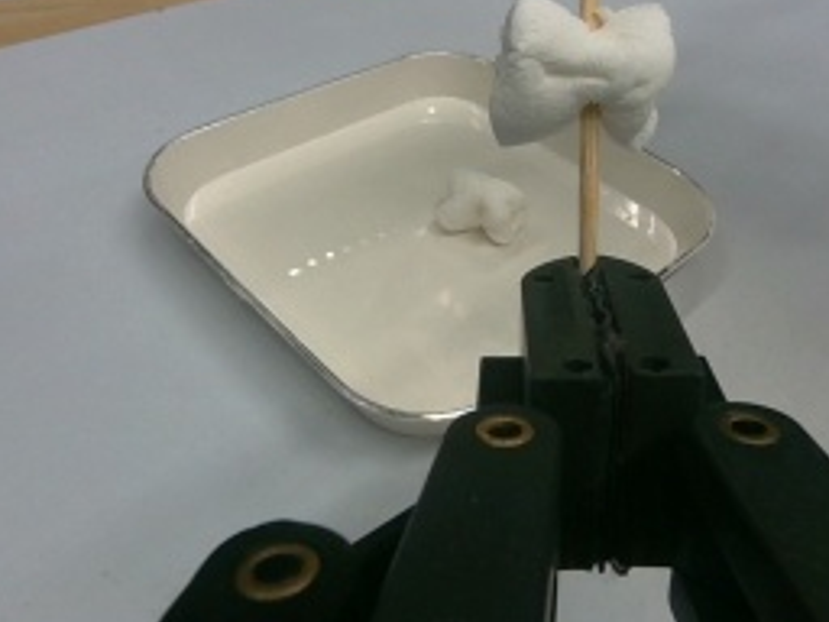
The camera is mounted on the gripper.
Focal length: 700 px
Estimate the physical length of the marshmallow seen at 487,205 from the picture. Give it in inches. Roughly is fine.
1 inch
